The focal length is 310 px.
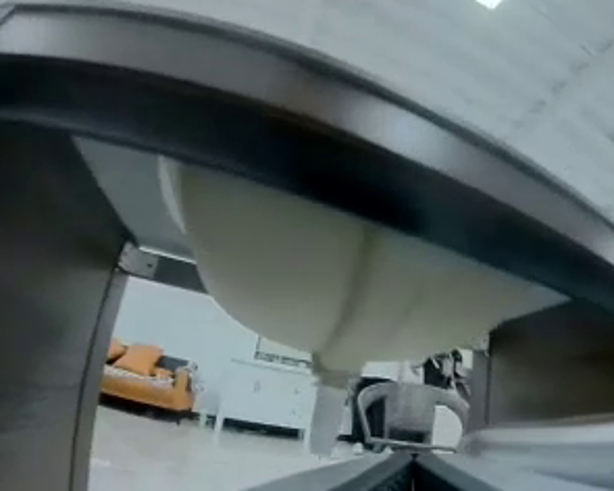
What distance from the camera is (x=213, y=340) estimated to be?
3.810 m

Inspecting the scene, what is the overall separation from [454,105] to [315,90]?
3.091 meters

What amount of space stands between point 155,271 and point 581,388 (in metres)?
0.715

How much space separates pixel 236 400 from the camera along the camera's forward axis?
3.116 meters

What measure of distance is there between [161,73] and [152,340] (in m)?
4.041

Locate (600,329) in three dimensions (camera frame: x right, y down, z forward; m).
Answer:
(0.401, 0.105, 0.305)

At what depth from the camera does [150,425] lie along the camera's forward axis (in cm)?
238.7

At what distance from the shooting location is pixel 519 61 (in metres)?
2.077

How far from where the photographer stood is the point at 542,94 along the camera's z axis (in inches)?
89.35

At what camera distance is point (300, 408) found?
3.255 meters

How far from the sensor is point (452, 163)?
7.71 inches

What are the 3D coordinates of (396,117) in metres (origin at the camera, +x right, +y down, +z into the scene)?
(0.054, -0.084, 0.196)

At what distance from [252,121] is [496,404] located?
23.11 inches

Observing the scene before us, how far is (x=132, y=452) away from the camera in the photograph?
159.9 centimetres

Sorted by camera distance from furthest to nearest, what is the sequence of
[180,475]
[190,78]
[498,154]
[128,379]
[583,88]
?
[128,379]
[583,88]
[180,475]
[498,154]
[190,78]

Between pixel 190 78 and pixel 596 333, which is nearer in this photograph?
pixel 190 78

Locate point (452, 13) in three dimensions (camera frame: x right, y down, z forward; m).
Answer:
(0.913, -1.722, 1.922)

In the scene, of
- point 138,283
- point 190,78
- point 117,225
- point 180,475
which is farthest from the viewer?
point 138,283

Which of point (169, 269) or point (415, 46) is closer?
point (169, 269)

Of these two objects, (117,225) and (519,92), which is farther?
(519,92)

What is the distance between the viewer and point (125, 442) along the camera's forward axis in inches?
70.65

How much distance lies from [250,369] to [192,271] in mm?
2992

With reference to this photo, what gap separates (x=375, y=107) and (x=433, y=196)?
0.068 meters
